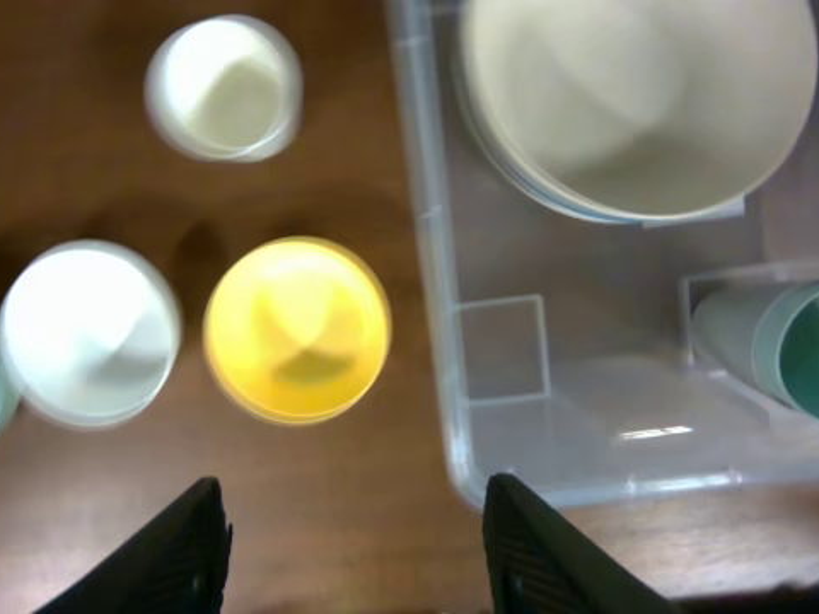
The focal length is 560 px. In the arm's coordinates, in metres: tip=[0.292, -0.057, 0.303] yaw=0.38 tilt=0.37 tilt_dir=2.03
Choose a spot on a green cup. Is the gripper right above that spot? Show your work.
Green cup: pixel (806, 338)
Spot straight below the gripper: (374, 322)
Gap right in the image ≈ 0.278 m
Gap up in the image ≈ -0.005 m
Image right, in the arm's axes = (cos(yaw), sin(yaw)) = (cos(0.38), sin(0.38)) = (0.929, 0.371)
Image up, in the arm's axes = (-sin(yaw), cos(yaw)) = (-0.371, 0.929)
Move = gap right · image right + gap up · image up = 0.278 · (0.929, 0.371) + (-0.005) · (-0.371, 0.929) = (0.260, 0.098) m
Goal = tip + move = (0.292, -0.057) + (0.260, 0.098) = (0.552, 0.041) m
Length of the move = √(0.260² + 0.098²) = 0.278 m
Lined up (within 0.02 m)? 0.278 ≥ 0.02, so no
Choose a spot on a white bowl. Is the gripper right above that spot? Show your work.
White bowl: pixel (642, 96)
Spot straight below the gripper: (374, 322)
Gap right in the image ≈ 0.185 m
Gap up in the image ≈ 0.159 m
Image right, in the arm's axes = (cos(yaw), sin(yaw)) = (cos(0.38), sin(0.38)) = (0.929, 0.371)
Image up, in the arm's axes = (-sin(yaw), cos(yaw)) = (-0.371, 0.929)
Move = gap right · image right + gap up · image up = 0.185 · (0.929, 0.371) + 0.159 · (-0.371, 0.929) = (0.113, 0.216) m
Goal = tip + move = (0.292, -0.057) + (0.113, 0.216) = (0.405, 0.159) m
Length of the move = √(0.113² + 0.216²) = 0.244 m
Lined up (within 0.02 m)? 0.244 ≥ 0.02, so no
